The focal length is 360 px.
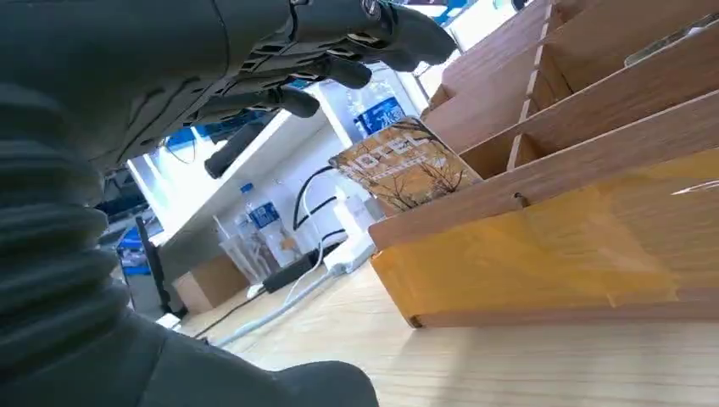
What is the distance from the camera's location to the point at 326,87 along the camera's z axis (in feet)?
1.603
